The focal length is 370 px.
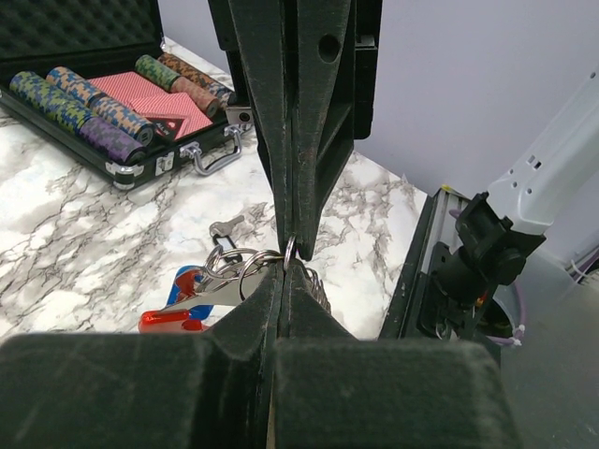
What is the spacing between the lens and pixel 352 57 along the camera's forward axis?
0.510 ft

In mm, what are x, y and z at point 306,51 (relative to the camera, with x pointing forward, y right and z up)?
(136, 2, 66)

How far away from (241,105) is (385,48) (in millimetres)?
559

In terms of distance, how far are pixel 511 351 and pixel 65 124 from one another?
23.99 inches

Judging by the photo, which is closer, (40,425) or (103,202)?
(40,425)

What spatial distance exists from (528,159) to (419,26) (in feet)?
1.211

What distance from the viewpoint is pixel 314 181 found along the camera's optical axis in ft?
0.471

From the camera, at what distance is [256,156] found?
574mm

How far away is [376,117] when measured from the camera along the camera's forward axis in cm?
72.6

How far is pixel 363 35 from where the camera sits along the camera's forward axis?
0.551ft

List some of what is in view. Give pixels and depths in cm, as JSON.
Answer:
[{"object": "red clip", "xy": [167, 323], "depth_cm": 15.7}]

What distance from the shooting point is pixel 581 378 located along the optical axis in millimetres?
484

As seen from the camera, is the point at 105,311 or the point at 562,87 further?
the point at 562,87

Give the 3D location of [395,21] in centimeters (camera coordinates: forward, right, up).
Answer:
(63.2, 16.2, 36.0)

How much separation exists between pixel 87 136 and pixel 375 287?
0.383 metres

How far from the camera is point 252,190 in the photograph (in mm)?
510

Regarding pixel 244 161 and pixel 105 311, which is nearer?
pixel 105 311

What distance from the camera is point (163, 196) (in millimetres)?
435
